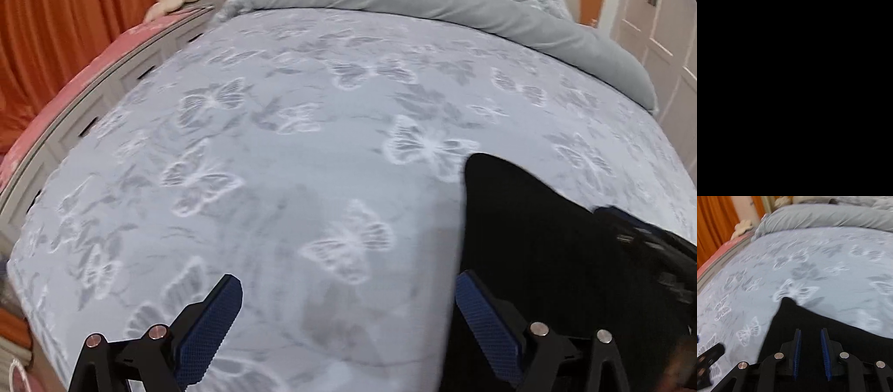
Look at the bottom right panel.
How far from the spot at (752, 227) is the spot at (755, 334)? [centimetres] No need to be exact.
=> 218 centimetres
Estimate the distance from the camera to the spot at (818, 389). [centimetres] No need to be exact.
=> 13 centimetres
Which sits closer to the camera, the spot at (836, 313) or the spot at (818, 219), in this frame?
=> The spot at (836, 313)
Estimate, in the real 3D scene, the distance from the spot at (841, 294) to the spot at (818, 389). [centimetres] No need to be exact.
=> 21 centimetres
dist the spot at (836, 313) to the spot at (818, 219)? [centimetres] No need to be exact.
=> 77 centimetres
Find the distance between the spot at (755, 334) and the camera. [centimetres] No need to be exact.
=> 26 centimetres
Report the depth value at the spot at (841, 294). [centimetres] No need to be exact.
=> 26 centimetres
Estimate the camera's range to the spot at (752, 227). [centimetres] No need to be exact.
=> 186 centimetres
